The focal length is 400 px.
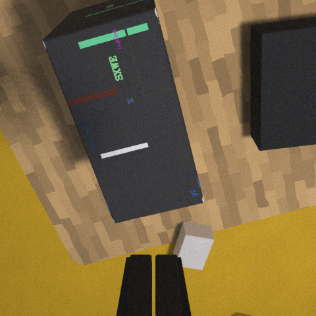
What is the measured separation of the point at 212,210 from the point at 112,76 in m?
0.202

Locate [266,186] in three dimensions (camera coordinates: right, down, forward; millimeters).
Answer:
(98, 26, 361)

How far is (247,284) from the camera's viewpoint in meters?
0.419

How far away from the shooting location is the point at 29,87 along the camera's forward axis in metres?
0.309

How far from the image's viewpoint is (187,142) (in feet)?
0.746

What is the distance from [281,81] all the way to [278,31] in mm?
35

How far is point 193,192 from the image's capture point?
24.4cm

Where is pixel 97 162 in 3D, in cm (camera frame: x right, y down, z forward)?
(-3.5, 0.2, 23.2)

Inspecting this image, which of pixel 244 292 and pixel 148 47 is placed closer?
pixel 148 47

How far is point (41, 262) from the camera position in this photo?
1.295 ft

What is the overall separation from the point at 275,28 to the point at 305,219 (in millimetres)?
192

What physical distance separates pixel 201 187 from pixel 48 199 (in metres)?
0.139

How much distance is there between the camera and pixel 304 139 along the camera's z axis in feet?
1.002

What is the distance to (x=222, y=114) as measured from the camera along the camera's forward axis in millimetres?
325

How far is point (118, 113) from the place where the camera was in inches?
8.57

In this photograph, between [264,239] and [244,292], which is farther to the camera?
[244,292]

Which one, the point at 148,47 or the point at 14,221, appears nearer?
the point at 148,47
